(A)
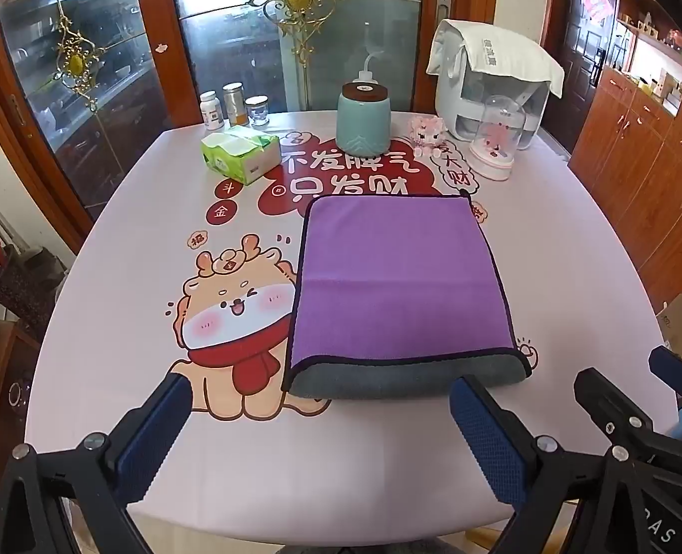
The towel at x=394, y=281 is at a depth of 40.8 centimetres.
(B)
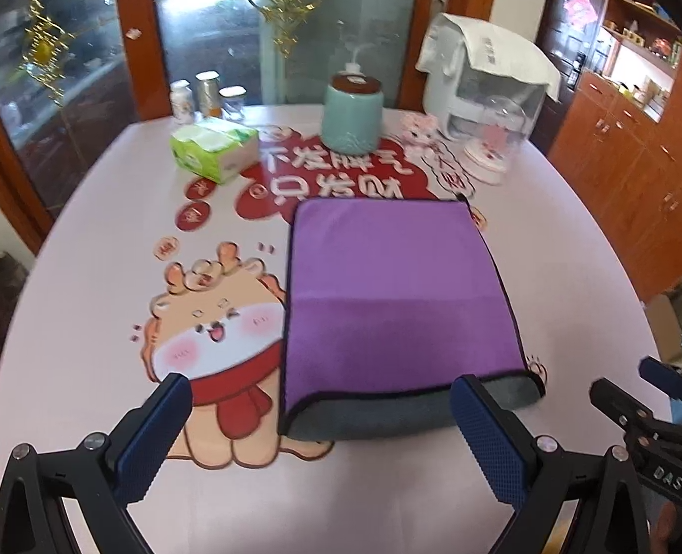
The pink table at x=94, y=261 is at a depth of 34.9 centimetres.
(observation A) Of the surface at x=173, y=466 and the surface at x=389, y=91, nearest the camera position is the surface at x=173, y=466.
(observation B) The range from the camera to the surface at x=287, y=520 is 21.1 centimetres.
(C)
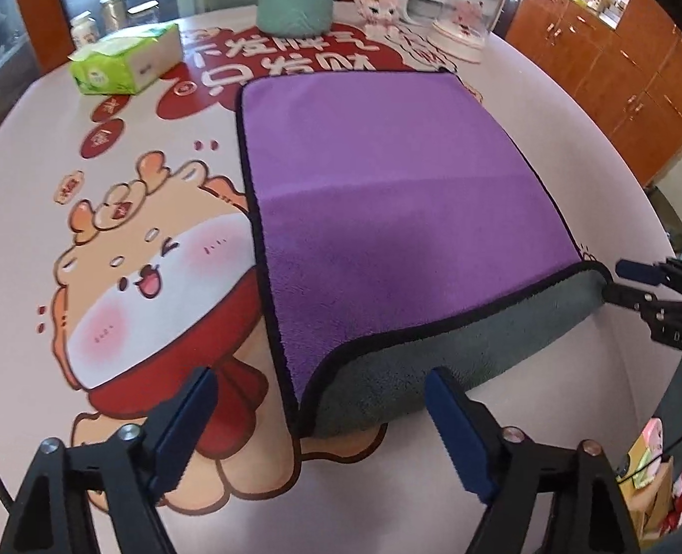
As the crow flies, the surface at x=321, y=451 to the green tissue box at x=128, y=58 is 41.0 centimetres.
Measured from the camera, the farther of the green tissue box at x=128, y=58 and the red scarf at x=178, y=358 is the green tissue box.
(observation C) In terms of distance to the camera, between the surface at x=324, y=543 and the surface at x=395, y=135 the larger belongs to the surface at x=395, y=135.
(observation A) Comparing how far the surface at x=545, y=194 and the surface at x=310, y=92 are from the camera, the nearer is the surface at x=545, y=194.
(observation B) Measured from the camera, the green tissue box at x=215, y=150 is 41.5 centimetres away.
